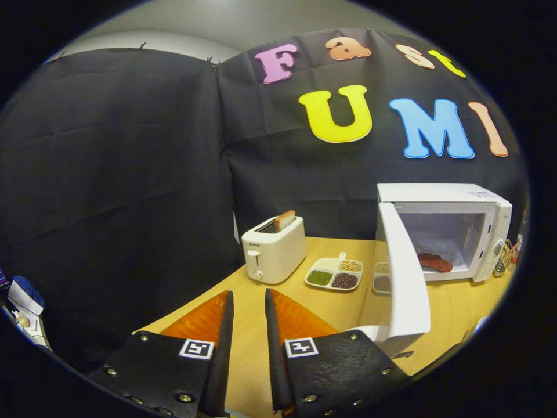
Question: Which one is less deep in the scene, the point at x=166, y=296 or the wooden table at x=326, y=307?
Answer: wooden table at x=326, y=307

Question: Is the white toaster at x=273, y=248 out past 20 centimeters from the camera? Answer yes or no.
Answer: Yes

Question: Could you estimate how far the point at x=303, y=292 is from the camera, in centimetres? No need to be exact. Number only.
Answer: 45

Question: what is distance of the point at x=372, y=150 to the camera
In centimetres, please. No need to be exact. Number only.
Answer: 69

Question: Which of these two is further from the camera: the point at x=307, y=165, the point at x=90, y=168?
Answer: point at x=307, y=165

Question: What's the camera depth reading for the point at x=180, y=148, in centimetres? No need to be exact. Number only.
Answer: 72

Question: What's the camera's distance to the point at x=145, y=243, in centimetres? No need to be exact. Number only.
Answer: 60

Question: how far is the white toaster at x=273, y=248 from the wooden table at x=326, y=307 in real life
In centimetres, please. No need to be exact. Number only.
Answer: 22

